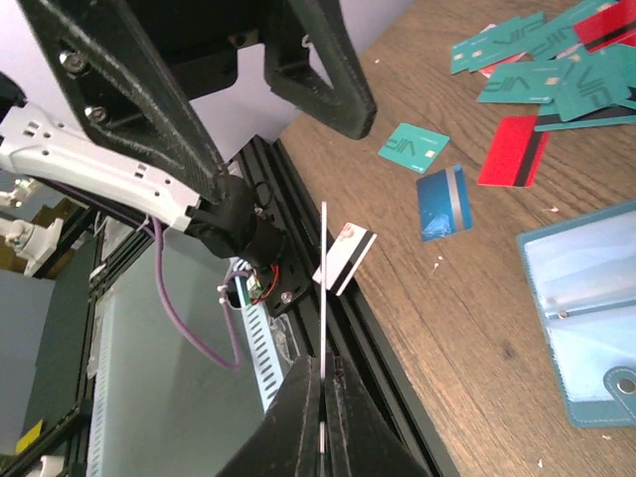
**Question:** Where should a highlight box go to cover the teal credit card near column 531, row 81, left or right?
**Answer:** Right

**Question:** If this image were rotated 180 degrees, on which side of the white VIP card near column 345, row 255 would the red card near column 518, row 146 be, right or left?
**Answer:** Left

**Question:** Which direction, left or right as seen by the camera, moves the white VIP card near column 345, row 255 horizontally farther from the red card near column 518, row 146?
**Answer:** Left

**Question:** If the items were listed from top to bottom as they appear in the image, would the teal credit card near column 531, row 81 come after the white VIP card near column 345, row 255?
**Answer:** No

